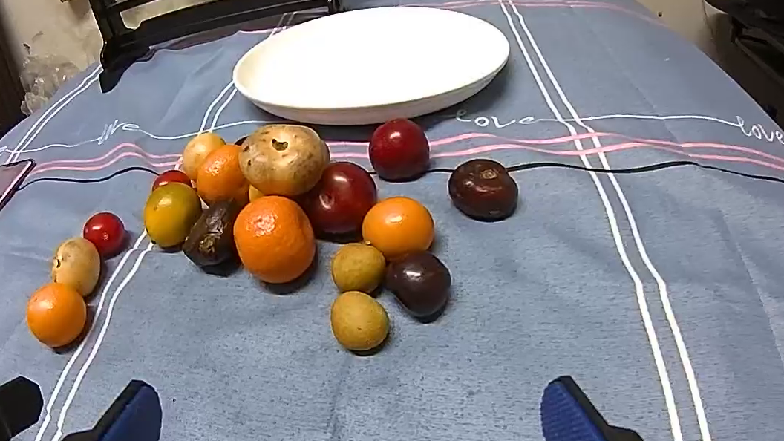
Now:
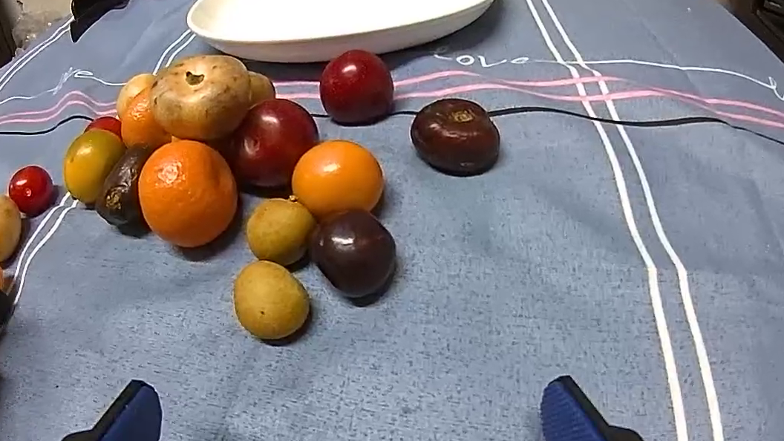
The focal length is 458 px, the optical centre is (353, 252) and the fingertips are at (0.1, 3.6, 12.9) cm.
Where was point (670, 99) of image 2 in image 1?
[650, 148]
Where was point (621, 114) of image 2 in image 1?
[611, 164]
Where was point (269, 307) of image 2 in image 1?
[364, 324]
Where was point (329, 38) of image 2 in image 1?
[370, 107]
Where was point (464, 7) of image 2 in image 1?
[480, 76]
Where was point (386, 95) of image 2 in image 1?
[424, 156]
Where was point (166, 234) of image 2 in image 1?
[260, 273]
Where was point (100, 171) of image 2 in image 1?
[183, 220]
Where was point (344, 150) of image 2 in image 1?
[404, 204]
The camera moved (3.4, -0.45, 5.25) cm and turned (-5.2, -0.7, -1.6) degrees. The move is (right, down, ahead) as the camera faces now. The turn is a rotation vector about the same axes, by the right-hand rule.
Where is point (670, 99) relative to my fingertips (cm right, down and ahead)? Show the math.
In image 1: (650, 148)
Lens distortion: too large to triangulate
Estimated depth ≈ 20.2 cm
Right of the camera ≈ 17.9 cm
Down from the camera ≈ -8.6 cm
From the fingertips = (right, down, depth) − fingertips = (17.9, -8.6, 20.2) − (0.1, 3.6, 12.9) = (17.8, -12.2, 7.3) cm
Between the fingers? no
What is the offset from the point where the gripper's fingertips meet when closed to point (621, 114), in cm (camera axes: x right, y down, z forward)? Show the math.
In image 1: (611, 164)
Lens distortion: too large to triangulate
Estimated depth ≈ 20.2 cm
Right of the camera ≈ 14.0 cm
Down from the camera ≈ -7.2 cm
From the fingertips = (right, down, depth) − fingertips = (14.0, -7.2, 20.2) − (0.1, 3.6, 12.9) = (13.9, -10.8, 7.3) cm
Between the fingers? no
